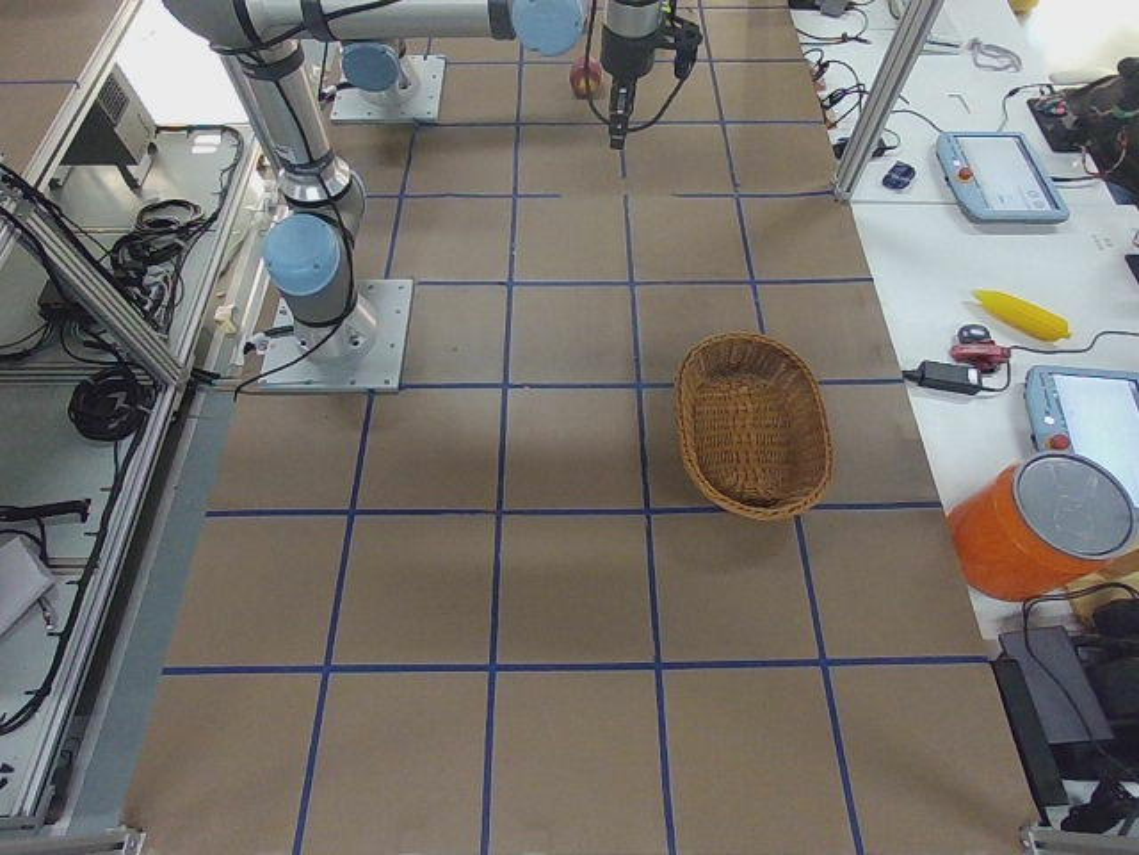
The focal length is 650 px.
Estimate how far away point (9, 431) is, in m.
1.878
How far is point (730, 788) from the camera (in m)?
0.870
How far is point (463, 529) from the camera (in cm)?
105.3
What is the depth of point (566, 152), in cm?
149.6
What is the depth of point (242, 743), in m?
0.901
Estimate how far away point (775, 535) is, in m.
1.039
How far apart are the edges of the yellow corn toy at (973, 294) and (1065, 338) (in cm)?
18.3
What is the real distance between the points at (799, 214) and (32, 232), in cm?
167.5
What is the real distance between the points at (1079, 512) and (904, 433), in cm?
27.4
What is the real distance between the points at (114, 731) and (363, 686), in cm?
115.7
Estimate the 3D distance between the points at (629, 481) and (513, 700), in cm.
38.1
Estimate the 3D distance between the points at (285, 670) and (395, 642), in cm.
16.0
